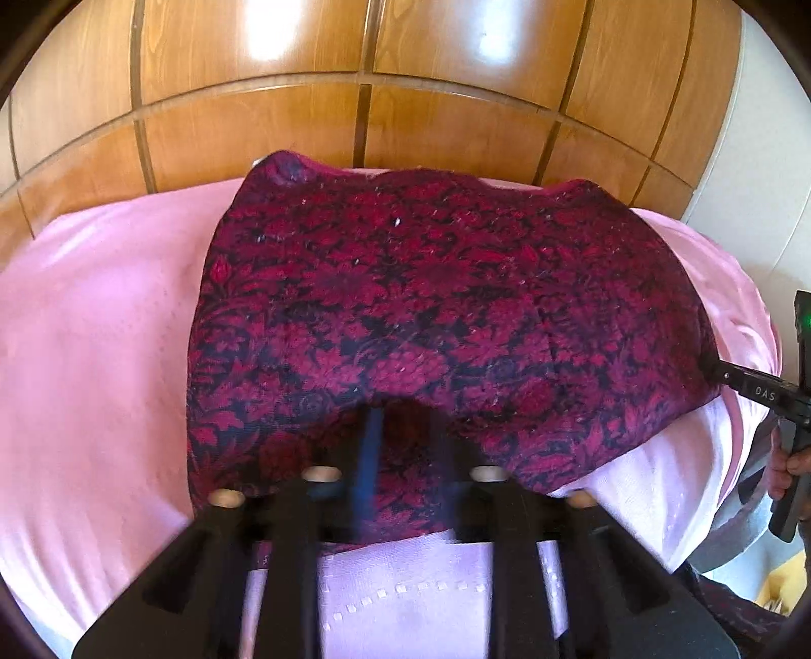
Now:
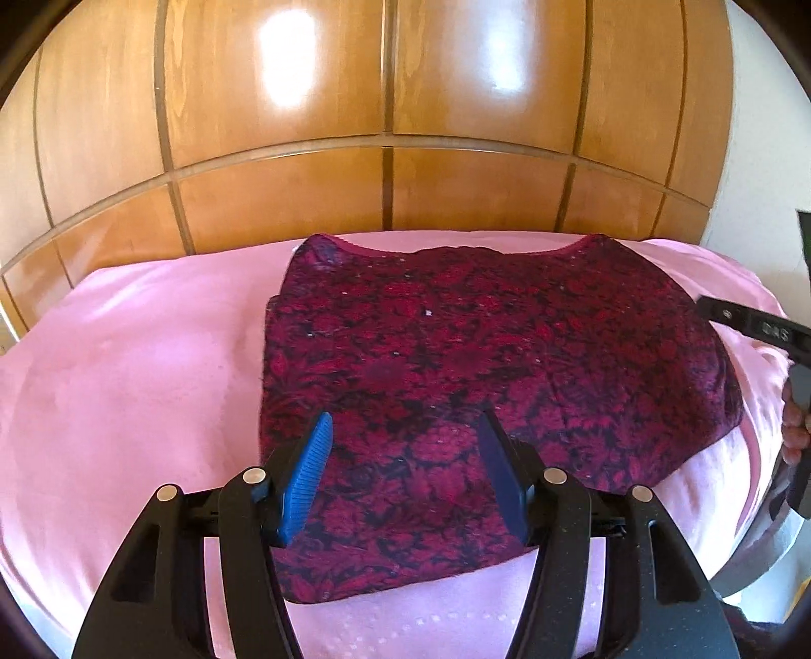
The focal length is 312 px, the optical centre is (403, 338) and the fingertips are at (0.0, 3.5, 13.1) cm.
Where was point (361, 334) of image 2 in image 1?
[318, 240]
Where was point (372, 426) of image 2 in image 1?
[324, 344]
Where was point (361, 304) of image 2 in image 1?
[321, 211]
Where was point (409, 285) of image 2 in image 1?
[378, 195]
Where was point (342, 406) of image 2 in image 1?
[289, 318]
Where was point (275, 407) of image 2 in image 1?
[209, 316]
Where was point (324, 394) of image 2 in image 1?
[268, 303]
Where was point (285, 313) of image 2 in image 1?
[234, 219]
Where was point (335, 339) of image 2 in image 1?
[287, 244]
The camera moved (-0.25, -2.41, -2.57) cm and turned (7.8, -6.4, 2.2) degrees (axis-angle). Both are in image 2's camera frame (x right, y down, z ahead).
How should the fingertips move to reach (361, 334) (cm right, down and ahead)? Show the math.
In image 1: (318, 240)
Lens distortion: too large to triangulate
Estimated depth ≈ 17.6 cm
Right of the camera = (x - centre x) * depth / focal length = (361 - 403) * 17.6 / 312 = -2.4 cm
Down from the camera = (y - centre y) * depth / focal length = (334 - 338) * 17.6 / 312 = -0.2 cm
From the fingertips = (right, down, depth) - fingertips = (-2.4, -0.2, 17.6) - (0.0, 3.5, 13.1) = (-2.4, -3.7, 4.5) cm
If I closed now, would that point be between the fingertips? no
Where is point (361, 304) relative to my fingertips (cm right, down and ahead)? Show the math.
In image 1: (321, 211)
Lens distortion: too large to triangulate
Estimated depth ≈ 19.4 cm
Right of the camera = (x - centre x) * depth / focal length = (361 - 403) * 19.4 / 312 = -2.6 cm
Down from the camera = (y - centre y) * depth / focal length = (304 - 338) * 19.4 / 312 = -2.1 cm
From the fingertips = (right, down, depth) - fingertips = (-2.6, -2.1, 19.4) - (0.0, 3.5, 13.1) = (-2.6, -5.6, 6.3) cm
If I closed now, would that point be between the fingertips? no
